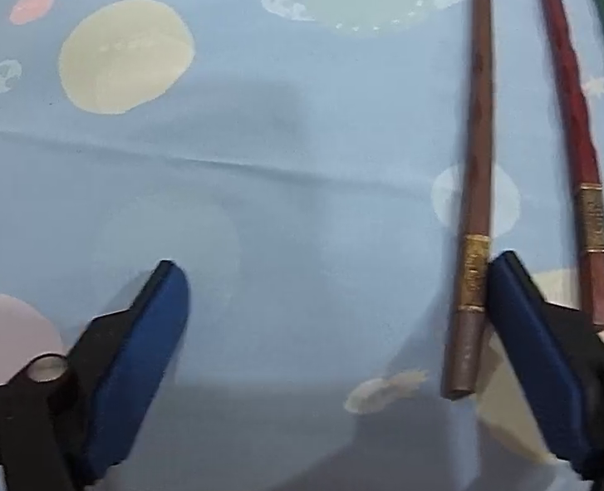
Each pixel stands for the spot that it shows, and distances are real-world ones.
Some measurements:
What is the Euclidean distance between the point at (310, 94) and the point at (457, 314)?
Answer:
about 7.5 centimetres
What is the Euclidean distance between the point at (306, 73) and the point at (218, 102)?
Answer:
about 2.8 centimetres
What is the Euclidean distance between the point at (16, 439) and the point at (459, 365)?
Answer:
about 9.4 centimetres
What's the camera's distance to the point at (16, 439)?
Answer:
about 6.5 centimetres
How far is the point at (306, 73) from where the picture was taken?
Answer:
about 14.6 centimetres
which is nearer, the point at (457, 314) or the point at (525, 326)
Answer:
the point at (525, 326)
What's the distance to the point at (459, 365) from the camera position?
Answer:
about 11.6 centimetres
